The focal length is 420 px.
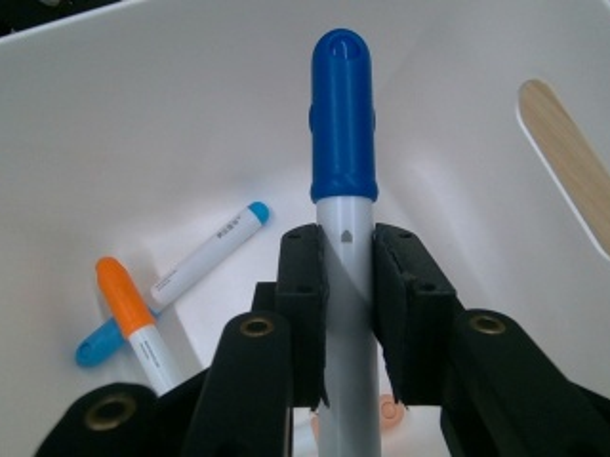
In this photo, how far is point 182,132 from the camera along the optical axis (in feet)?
0.67

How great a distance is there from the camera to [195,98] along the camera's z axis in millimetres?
188

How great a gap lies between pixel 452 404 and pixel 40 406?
19.8cm

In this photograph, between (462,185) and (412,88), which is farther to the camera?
(462,185)

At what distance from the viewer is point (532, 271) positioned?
0.674ft

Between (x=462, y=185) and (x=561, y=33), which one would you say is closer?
(x=561, y=33)

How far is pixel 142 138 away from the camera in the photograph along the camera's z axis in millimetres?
197

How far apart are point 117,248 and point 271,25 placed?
0.16 m

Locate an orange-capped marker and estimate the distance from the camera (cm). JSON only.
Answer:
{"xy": [130, 318], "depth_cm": 21.6}

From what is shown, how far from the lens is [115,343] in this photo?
227 mm

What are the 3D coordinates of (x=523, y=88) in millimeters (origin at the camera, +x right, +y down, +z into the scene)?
(93, -60, 175)

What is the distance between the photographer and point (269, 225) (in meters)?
0.26

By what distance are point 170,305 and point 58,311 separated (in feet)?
0.19

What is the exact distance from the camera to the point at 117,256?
0.834ft

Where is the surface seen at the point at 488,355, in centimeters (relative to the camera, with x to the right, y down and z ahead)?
(2.9, 2.0, 6.4)

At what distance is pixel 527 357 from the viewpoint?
0.06 meters

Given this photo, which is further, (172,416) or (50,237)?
(50,237)
